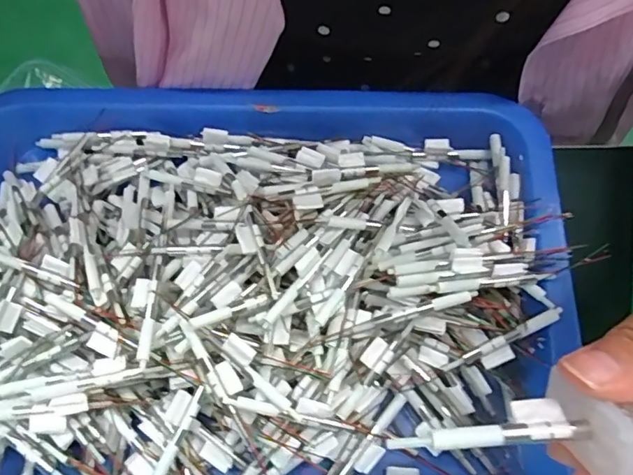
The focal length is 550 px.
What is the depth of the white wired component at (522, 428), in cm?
14.8
